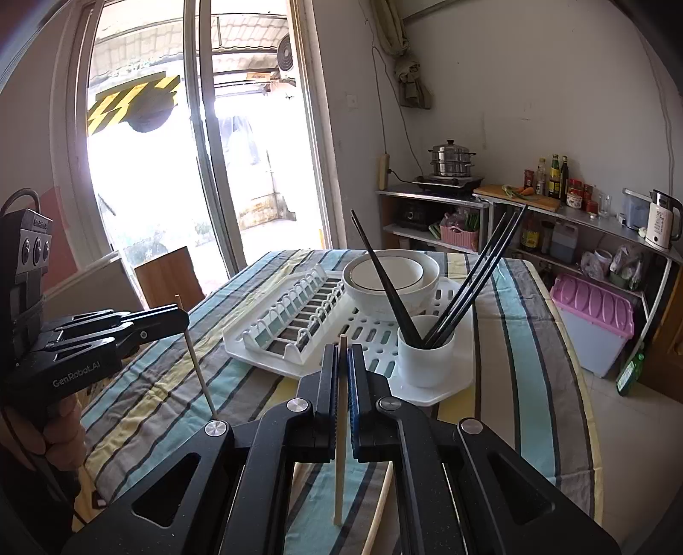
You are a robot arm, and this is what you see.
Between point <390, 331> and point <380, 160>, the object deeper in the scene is point <380, 160>.
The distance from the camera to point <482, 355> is 32.4cm.
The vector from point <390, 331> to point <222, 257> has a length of 115.0cm.
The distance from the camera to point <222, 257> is 128.6cm.
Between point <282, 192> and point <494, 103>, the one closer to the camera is point <494, 103>.
